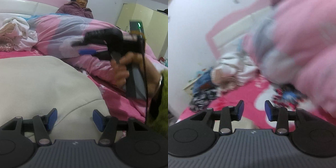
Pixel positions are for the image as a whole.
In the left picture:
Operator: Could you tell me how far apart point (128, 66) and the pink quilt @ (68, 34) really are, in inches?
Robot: Roughly 12.6 in.
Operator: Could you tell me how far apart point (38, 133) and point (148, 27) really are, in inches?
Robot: Roughly 72.7 in.
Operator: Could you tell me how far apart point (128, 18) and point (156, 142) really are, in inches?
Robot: Roughly 78.6 in.
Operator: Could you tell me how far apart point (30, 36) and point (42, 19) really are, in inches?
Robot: Roughly 4.5 in.
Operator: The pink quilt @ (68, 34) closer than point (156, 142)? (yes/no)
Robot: No.
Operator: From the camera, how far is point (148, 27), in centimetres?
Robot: Roughly 122.7 cm.
